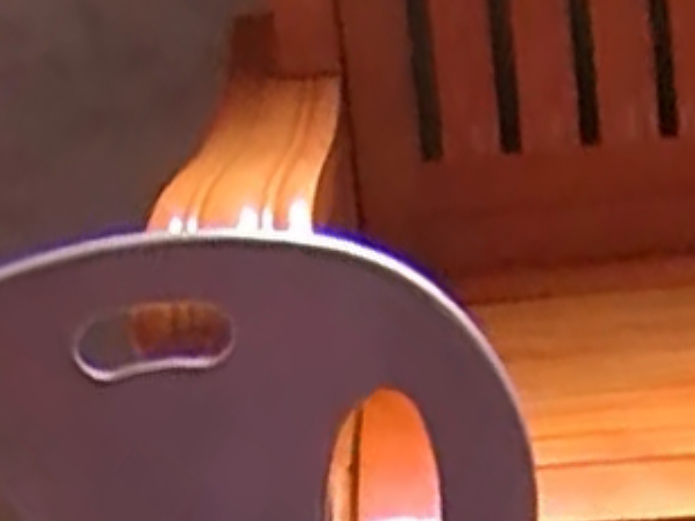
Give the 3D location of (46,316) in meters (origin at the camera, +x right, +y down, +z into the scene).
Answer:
(-0.179, 0.034, 0.852)

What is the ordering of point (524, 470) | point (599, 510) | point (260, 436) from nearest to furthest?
1. point (524, 470)
2. point (260, 436)
3. point (599, 510)

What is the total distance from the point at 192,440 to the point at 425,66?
0.822 m

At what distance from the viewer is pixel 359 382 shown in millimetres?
733

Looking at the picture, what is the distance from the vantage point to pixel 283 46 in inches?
58.98

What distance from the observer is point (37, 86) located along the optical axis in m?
1.613

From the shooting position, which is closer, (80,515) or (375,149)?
(80,515)

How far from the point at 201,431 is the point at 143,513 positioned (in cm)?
6.3

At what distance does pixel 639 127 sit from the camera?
1536 millimetres

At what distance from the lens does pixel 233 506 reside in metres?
0.785

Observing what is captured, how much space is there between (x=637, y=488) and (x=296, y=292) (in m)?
0.450

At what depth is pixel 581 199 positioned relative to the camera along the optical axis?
5.197ft

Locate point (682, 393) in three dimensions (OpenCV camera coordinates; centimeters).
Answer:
(30.7, 12.2, 131.6)

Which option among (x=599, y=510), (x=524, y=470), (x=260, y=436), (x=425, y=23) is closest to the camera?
(x=524, y=470)

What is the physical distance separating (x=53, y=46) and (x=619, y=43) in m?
0.618

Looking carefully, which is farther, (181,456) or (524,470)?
(181,456)

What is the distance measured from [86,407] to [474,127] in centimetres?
84.4

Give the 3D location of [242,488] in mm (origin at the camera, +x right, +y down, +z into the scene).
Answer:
(-57, 125, 783)

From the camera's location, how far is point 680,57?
58.12 inches

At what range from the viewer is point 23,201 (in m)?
1.637

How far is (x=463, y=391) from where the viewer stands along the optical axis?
0.696 m

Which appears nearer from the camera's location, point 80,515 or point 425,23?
point 80,515

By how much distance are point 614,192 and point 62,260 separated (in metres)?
0.862
